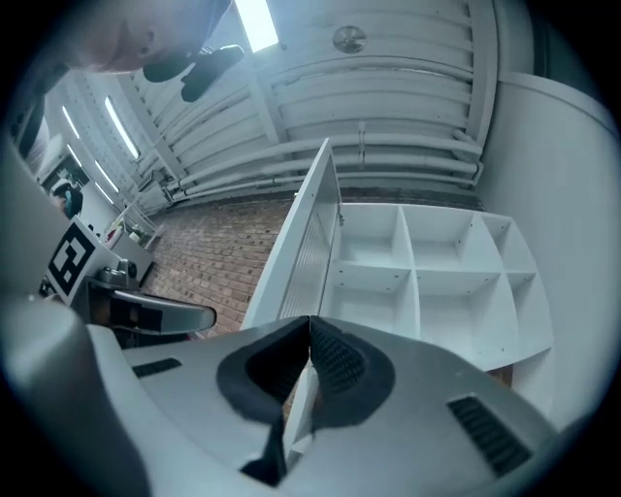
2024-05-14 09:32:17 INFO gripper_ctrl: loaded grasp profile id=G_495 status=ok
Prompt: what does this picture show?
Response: A robot gripper in front of an empty white shelf unit with its door open, in a room with a brick wall and a white ceiling.

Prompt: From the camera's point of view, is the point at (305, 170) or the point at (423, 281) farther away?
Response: the point at (305, 170)

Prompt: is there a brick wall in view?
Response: Yes, there is.

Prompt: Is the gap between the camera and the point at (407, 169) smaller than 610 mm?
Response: no

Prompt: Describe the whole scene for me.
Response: A fisheye wrist view shows a grey gripper with black textured fingertips in front of a white shelf unit with empty compartments and an open door. Behind it are a brick wall and a white ceiling with pipes and strip lights. On the left there's a black-and-white square marker, and part of a person's head is at the top left.

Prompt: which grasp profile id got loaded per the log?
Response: G_495

